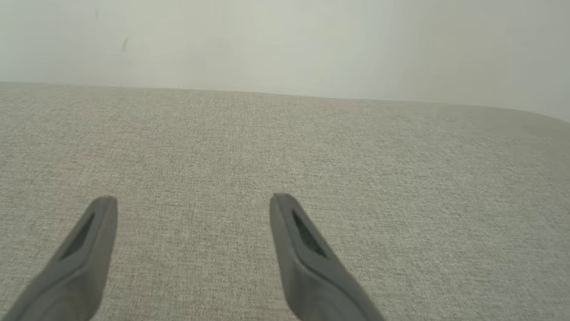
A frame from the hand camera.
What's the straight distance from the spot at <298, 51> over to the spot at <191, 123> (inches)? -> 10.4 in
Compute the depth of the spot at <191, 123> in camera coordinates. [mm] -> 269 mm
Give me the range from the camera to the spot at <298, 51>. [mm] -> 496 mm
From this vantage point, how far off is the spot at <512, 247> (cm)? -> 20.5 cm
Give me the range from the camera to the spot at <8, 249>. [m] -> 0.146 m
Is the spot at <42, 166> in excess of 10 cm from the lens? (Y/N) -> Y
